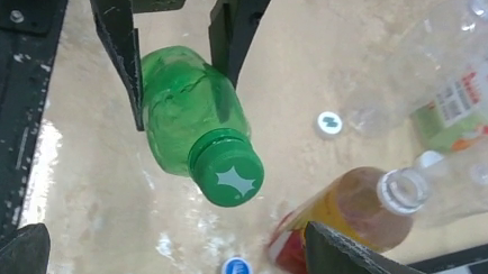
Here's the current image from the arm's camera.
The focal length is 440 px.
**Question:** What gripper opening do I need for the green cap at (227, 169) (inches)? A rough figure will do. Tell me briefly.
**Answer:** 1 in

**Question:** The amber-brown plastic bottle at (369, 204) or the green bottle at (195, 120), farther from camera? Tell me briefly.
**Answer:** The farther one is the amber-brown plastic bottle.

